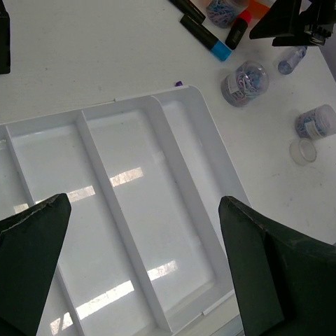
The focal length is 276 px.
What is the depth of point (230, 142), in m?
0.451
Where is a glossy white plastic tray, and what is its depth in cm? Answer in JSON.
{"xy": [144, 182], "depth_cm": 35.6}
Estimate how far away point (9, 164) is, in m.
0.291
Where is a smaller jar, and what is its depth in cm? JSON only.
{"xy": [317, 122], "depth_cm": 50.7}
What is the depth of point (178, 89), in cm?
37.5
